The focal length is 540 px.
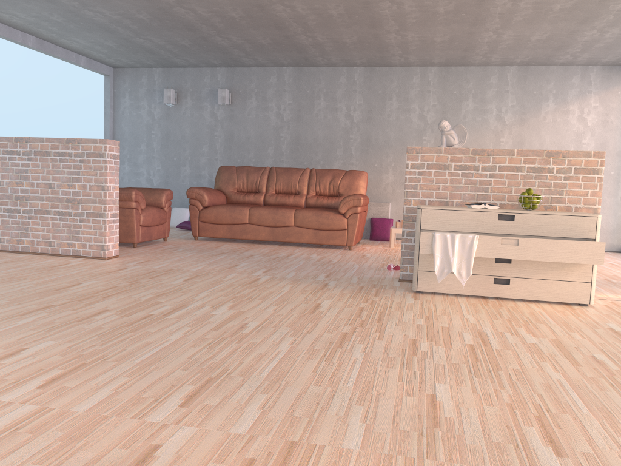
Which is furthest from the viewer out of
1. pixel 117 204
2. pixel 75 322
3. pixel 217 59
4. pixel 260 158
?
pixel 260 158

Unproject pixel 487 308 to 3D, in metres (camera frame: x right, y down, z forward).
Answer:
(1.11, 0.47, 3.38)

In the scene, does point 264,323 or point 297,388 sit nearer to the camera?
point 297,388

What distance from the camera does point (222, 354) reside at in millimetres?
2254

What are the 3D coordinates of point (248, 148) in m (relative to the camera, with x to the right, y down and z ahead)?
(-0.94, -1.29, 8.20)

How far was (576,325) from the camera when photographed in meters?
3.02

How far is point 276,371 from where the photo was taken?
6.83ft

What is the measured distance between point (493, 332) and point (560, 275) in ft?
3.54

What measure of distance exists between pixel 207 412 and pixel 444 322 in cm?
167

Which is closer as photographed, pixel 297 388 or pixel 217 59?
pixel 297 388

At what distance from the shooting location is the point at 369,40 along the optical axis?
21.0 feet

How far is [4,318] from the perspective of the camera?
2.69 metres

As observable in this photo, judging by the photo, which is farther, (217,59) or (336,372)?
(217,59)

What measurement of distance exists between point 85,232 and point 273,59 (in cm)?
397

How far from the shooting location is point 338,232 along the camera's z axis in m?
6.25

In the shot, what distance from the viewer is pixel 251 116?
26.8ft

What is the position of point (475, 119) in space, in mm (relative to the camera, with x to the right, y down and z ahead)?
(2296, -1577, 7499)

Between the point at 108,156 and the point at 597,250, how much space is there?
387cm

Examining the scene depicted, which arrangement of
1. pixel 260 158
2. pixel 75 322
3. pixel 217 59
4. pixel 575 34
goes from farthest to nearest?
pixel 260 158
pixel 217 59
pixel 575 34
pixel 75 322

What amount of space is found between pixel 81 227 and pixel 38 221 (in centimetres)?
44

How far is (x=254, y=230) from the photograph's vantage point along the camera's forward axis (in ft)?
21.2

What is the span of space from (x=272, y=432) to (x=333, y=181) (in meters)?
5.53

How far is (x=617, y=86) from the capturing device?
23.3 feet
